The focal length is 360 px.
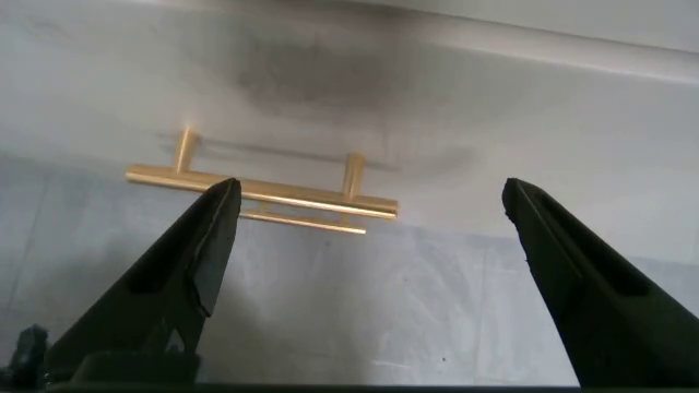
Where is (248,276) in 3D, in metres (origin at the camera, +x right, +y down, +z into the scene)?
(-0.168, 0.136, 0.601)

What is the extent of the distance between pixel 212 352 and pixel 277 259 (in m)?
0.190

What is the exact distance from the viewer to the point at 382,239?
599 millimetres

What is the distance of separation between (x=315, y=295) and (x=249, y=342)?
0.134 m

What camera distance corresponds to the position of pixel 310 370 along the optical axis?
0.591 meters

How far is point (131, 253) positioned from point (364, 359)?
0.411 m

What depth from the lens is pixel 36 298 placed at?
55.6 centimetres

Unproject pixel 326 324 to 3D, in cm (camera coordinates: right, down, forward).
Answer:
(-3.7, 21.5, 59.7)

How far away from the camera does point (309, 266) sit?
0.603 meters

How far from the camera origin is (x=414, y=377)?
0.589 metres

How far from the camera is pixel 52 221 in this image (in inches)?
22.28

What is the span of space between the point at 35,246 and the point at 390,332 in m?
0.589

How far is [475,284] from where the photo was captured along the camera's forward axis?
0.600 metres

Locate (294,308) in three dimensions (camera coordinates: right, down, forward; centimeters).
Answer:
(-9.0, 18.8, 59.9)

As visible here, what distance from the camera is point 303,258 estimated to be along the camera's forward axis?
601 mm

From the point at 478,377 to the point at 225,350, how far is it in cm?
42.3

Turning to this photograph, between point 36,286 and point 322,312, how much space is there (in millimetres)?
453

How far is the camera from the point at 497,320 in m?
0.596
